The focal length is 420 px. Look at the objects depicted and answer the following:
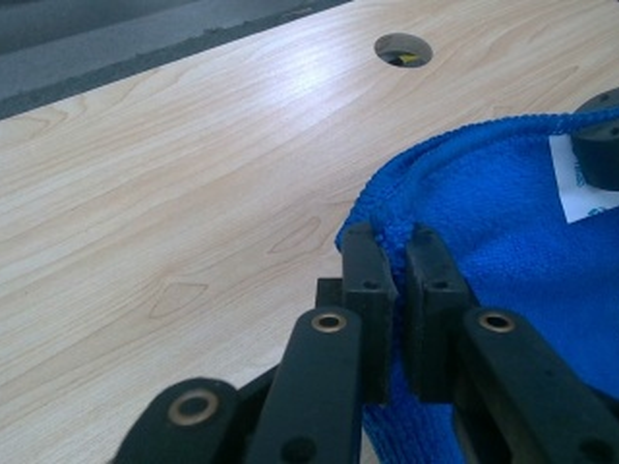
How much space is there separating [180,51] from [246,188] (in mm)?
1217

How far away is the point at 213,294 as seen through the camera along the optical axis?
0.224 meters

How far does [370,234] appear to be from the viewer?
0.319 feet

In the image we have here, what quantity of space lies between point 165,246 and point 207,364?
0.073 m

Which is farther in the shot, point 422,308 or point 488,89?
point 488,89

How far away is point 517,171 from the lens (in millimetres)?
112

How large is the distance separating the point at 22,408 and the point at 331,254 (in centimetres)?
15.9

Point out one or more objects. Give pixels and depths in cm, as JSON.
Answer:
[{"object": "blue cloth", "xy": [513, 232], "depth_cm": 11.7}, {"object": "white label", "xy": [587, 198], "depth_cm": 12.1}]

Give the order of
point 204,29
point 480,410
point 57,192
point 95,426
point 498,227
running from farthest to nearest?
point 204,29 → point 57,192 → point 95,426 → point 498,227 → point 480,410

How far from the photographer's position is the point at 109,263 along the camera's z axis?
234 mm

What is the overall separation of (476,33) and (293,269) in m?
0.286

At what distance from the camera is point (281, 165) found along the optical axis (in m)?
0.274

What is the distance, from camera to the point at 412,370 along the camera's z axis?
79 mm

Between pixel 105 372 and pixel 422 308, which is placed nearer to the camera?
pixel 422 308

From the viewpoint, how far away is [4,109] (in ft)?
3.802

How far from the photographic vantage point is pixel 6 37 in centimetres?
132.4

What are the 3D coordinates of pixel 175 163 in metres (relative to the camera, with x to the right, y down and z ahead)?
(-0.085, -0.044, 0.274)

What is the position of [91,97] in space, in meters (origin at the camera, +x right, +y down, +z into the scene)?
(-0.153, -0.095, 0.309)
